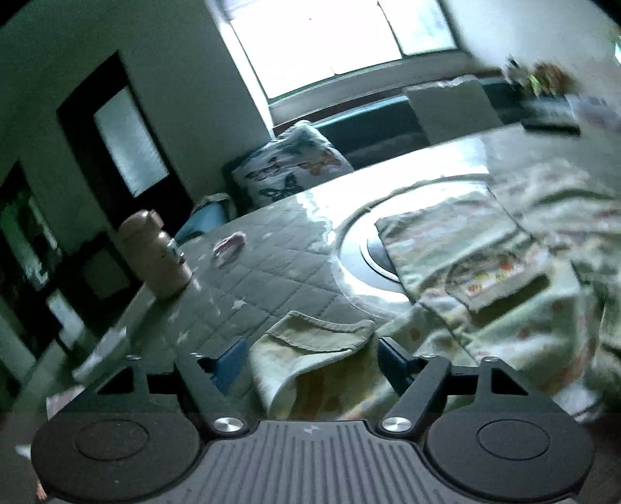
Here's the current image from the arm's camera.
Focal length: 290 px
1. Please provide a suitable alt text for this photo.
A robotic gripper faces a pale printed garment laid out on a table in a room with a bright window.
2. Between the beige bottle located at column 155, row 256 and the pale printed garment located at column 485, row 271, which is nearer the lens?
pale printed garment
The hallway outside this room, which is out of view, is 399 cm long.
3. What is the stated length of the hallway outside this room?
399 cm.
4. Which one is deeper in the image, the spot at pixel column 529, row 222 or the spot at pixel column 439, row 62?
spot at pixel column 439, row 62
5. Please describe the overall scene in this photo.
The photo shows a tilted view of an indoor room, with a pale printed garment spread over a table covered in a quilted-looking grey surface. A bottle stands near the table's left edge, and a dark seat with a patterned cushion lies beyond it beneath a bright window. Part of a black gripper is visible along the bottom edge.
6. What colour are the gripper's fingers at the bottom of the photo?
The gripper's fingers are black.
